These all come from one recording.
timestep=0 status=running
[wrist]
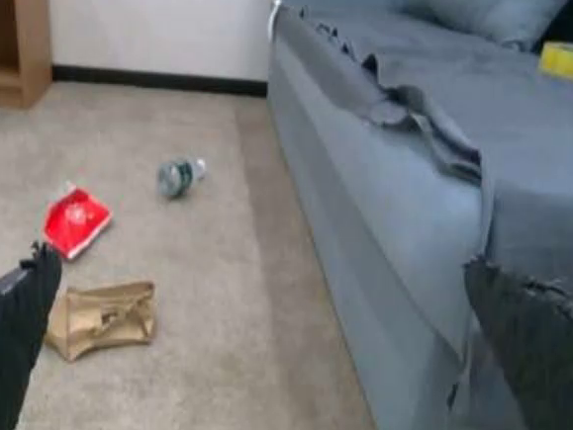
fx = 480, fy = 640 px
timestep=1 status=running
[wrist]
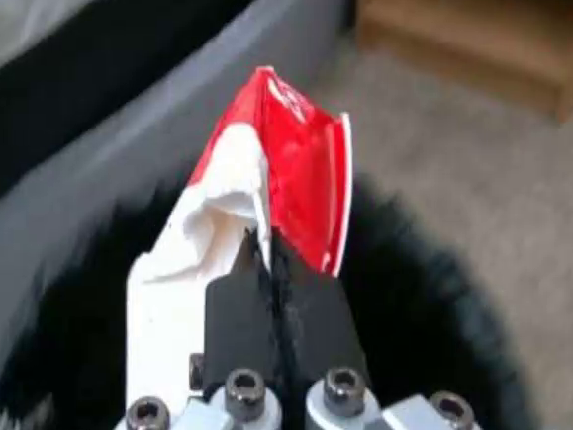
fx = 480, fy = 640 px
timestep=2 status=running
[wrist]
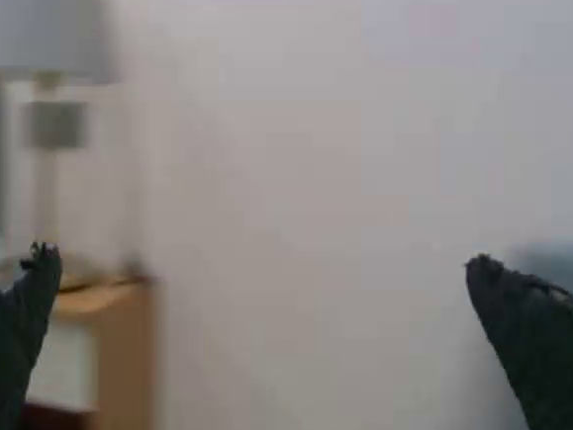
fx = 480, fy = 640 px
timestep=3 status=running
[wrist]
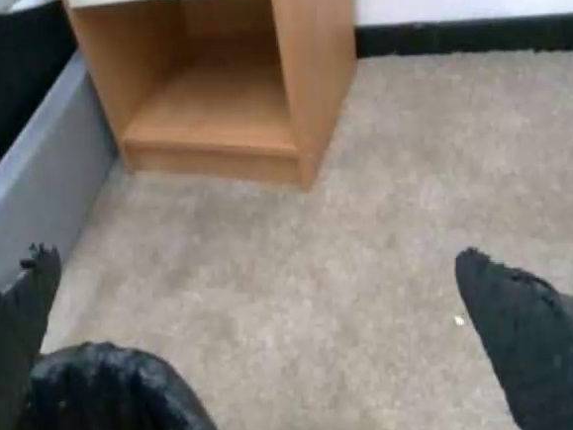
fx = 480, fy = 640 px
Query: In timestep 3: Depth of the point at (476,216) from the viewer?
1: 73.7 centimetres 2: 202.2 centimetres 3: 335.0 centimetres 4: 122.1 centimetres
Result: 1
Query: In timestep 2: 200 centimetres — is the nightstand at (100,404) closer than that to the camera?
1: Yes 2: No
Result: 1
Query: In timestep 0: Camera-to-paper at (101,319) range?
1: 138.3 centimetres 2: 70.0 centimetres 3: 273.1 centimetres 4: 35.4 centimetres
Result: 2
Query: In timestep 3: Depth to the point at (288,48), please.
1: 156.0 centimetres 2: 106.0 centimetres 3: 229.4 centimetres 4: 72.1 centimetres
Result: 4
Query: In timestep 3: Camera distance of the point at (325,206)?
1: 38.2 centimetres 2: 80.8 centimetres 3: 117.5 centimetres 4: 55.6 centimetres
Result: 2
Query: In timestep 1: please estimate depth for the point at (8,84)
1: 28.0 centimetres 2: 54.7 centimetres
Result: 2
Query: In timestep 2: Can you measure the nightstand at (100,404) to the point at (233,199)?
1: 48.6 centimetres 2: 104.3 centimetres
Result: 1
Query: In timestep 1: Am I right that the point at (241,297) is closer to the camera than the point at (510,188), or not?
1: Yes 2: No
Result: 1
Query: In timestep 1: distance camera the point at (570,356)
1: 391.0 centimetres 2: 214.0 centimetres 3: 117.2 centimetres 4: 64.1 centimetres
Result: 4
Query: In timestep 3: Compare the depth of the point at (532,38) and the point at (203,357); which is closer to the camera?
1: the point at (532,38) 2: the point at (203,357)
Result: 2
